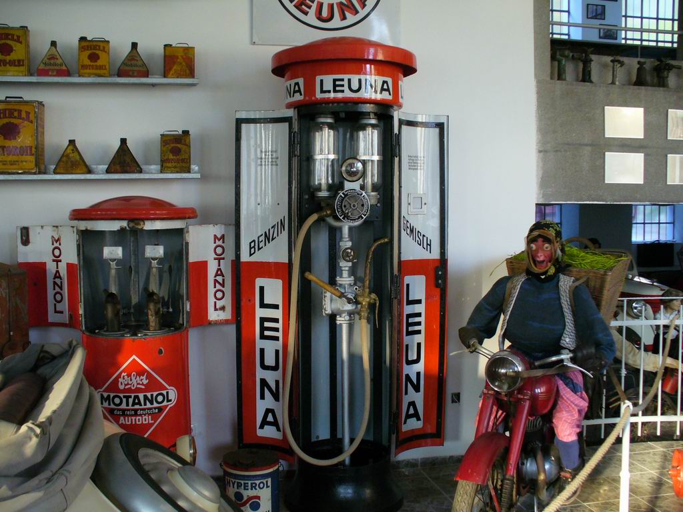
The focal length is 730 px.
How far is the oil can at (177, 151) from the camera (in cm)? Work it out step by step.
Edge pixels: (175, 131), (175, 173)
Actual span ≈ 20.7 cm
Span in pixels = 173 − 131 = 42 px
Depth = focal length × actual span ÷ span in pixels = 730 × 20.7 ÷ 42 = 359.8 cm
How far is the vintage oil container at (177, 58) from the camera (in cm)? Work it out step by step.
Edge pixels: (179, 43), (179, 78)
Actual span ≈ 17.1 cm
Span in pixels = 78 − 43 = 35 px
Depth = focal length × actual span ÷ span in pixels = 730 × 17.1 ÷ 35 = 356.7 cm
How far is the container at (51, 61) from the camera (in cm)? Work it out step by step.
Edge pixels: (53, 40), (53, 77)
Actual span ≈ 17.3 cm
Span in pixels = 77 − 40 = 37 px
Depth = focal length × actual span ÷ span in pixels = 730 × 17.3 ÷ 37 = 341.3 cm
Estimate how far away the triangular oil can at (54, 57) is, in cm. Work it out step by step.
Edge pixels: (53, 40), (53, 77)
Actual span ≈ 17.3 cm
Span in pixels = 77 − 40 = 37 px
Depth = focal length × actual span ÷ span in pixels = 730 × 17.3 ÷ 37 = 341.3 cm
